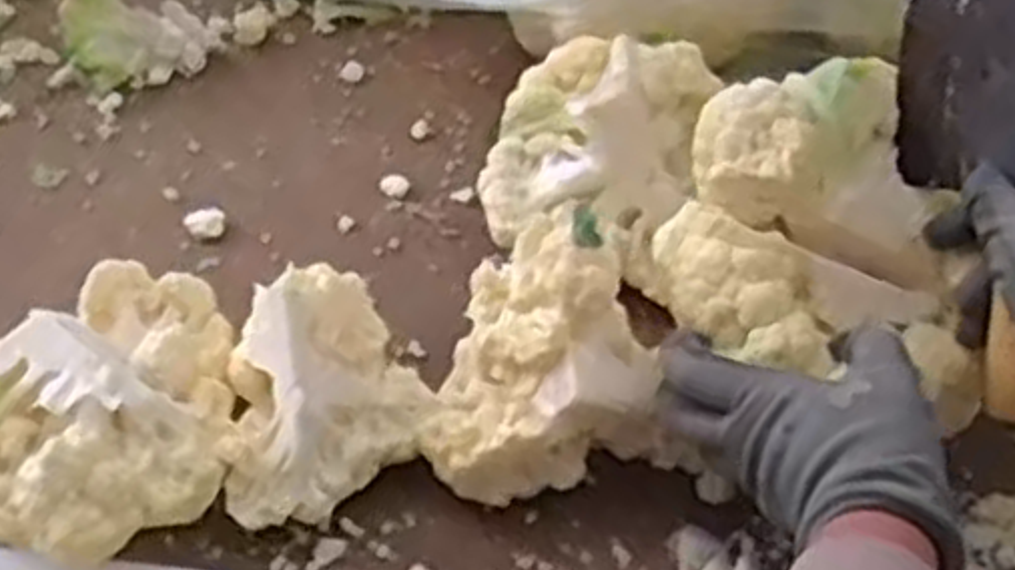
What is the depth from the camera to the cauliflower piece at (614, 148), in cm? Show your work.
Edge pixels: (693, 44), (623, 277)
Actual span parallel to the image plane ≈ 13.3 cm
Span in pixels = √((693 - 623)² + (277 - 44)²) = 243 px
Focal length ≈ 1380 px
Distance from the camera = focal length · actual span / span in pixels = 1380 · 13.3 / 243 = 75.5 cm
